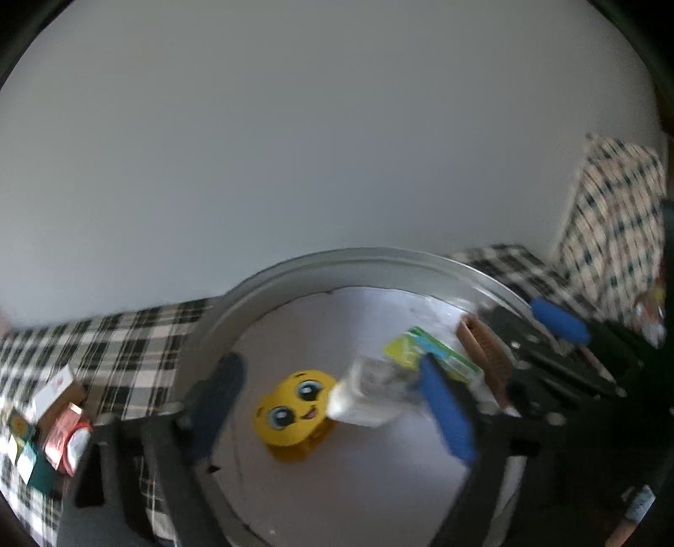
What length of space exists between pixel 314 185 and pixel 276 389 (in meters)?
0.217

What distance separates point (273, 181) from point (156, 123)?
159mm

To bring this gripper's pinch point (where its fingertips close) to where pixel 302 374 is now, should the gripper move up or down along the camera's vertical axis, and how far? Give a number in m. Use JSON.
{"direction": "down", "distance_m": 0.024}

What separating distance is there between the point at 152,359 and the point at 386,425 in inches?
9.45

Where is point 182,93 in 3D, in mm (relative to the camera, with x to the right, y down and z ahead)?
(-156, -207, 181)

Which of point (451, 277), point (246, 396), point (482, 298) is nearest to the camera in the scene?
point (246, 396)

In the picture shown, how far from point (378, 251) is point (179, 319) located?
9.71 inches

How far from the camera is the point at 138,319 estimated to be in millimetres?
275

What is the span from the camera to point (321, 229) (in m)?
0.306

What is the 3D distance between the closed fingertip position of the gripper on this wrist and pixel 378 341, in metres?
0.112

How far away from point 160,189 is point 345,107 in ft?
0.742

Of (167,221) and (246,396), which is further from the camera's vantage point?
(167,221)

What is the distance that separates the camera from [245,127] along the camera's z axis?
0.223 m

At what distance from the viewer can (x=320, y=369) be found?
8.20 inches

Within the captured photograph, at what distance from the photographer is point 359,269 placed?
271 millimetres

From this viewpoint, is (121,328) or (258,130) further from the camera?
(121,328)

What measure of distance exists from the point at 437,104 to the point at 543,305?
0.263 meters

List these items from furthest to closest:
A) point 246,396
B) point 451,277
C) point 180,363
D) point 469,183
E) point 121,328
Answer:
point 469,183 → point 121,328 → point 451,277 → point 246,396 → point 180,363

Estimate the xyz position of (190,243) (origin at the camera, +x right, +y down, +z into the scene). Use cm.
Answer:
(-16.8, -5.3, 27.5)

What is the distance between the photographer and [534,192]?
344 millimetres

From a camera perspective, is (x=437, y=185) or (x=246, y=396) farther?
(x=437, y=185)

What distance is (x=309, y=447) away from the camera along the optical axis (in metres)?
0.139

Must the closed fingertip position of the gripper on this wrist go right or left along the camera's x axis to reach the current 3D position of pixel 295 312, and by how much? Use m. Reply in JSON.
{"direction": "left", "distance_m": 0.034}

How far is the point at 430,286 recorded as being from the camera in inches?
10.23

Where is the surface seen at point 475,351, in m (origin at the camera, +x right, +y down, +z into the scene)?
(0.122, 0.054, 0.187)

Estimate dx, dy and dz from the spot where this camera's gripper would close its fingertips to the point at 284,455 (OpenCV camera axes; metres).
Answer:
(-0.028, 0.070, 0.004)

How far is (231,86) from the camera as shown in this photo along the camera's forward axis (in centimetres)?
19.3
